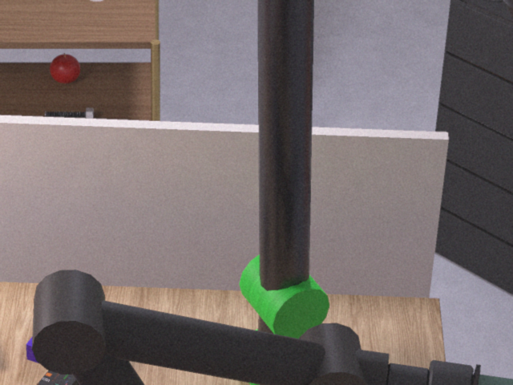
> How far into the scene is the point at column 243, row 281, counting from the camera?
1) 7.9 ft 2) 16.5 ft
1) 7.9 ft
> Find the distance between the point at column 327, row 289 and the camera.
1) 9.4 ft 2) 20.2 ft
1) 9.4 ft
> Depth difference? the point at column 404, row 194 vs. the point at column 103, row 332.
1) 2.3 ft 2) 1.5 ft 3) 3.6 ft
1) 2.3 ft
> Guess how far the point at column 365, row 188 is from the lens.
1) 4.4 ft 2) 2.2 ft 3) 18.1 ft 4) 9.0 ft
4) 9.0 ft
